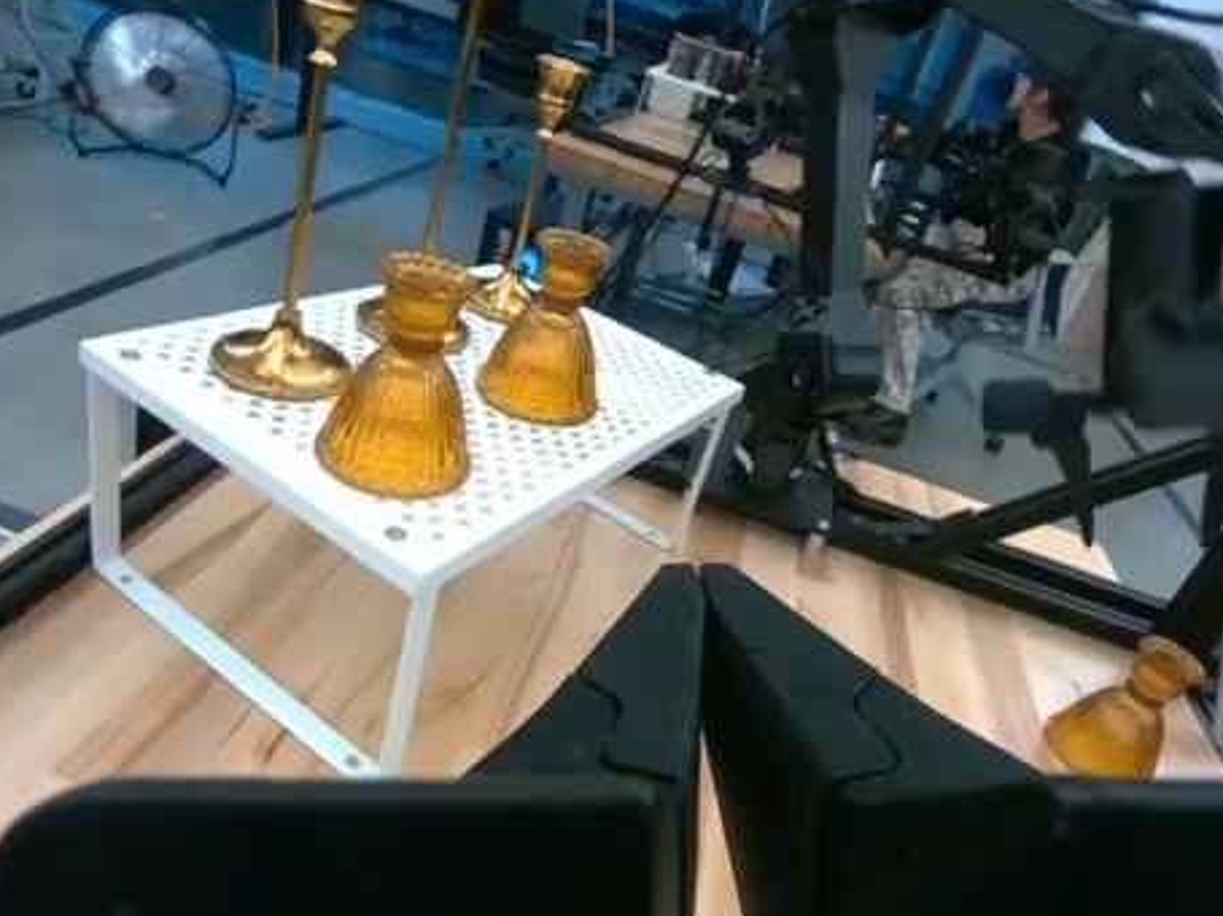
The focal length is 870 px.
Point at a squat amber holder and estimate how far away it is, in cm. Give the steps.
Position in the image: (391, 437)
Endpoints: (392, 497), (396, 254)
Span in pixels = √((396 - 392)² + (497 - 254)²) = 243 px
True span ≈ 10.5 cm
Distance from the camera = focal length · true span / span in pixels = 870 · 10.5 / 243 = 37.6 cm
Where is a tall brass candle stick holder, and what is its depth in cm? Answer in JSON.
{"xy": [278, 365], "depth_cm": 43.5}
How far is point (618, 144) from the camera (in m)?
2.064
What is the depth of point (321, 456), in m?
0.393
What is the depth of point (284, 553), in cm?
55.5
